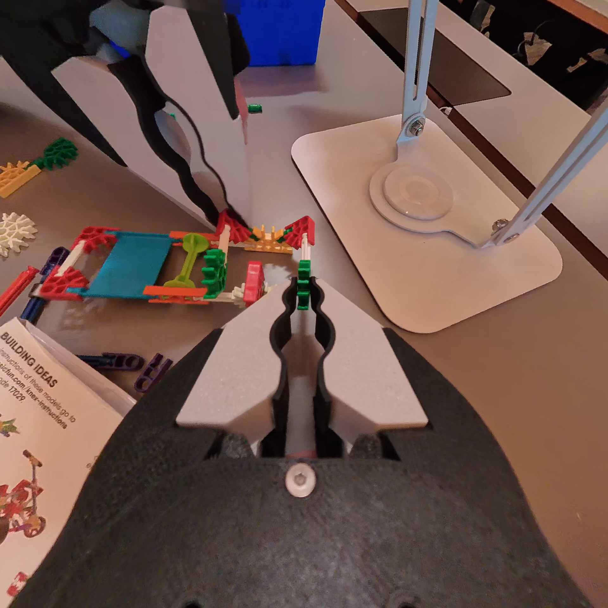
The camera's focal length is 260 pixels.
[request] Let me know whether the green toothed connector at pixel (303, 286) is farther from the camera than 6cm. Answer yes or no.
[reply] Yes
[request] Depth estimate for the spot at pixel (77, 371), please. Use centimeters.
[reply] 14.0
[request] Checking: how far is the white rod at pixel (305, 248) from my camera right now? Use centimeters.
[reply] 16.5
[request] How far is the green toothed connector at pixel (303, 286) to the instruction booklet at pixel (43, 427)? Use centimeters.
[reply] 14.2
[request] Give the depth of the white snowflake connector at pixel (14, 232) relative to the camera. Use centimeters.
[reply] 19.1
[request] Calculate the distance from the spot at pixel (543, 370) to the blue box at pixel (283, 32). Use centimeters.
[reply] 41.5
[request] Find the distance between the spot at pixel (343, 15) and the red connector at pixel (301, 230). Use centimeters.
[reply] 45.1
